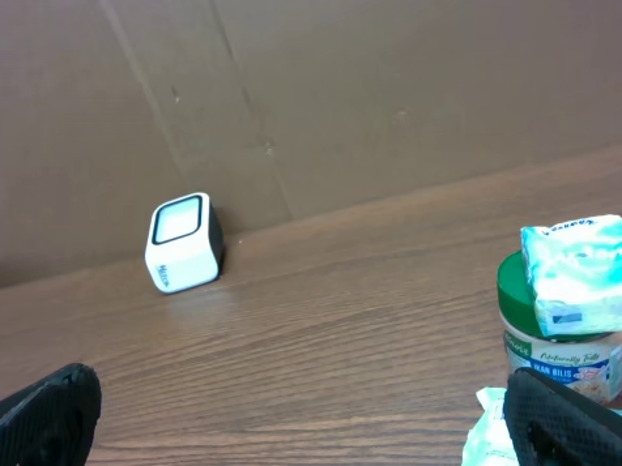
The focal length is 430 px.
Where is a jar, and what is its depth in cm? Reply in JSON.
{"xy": [579, 359], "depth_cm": 21.7}
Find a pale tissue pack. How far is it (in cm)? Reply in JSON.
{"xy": [593, 273], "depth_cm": 19.9}
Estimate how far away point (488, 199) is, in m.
0.515
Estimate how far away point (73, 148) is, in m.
0.662
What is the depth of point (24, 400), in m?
0.073
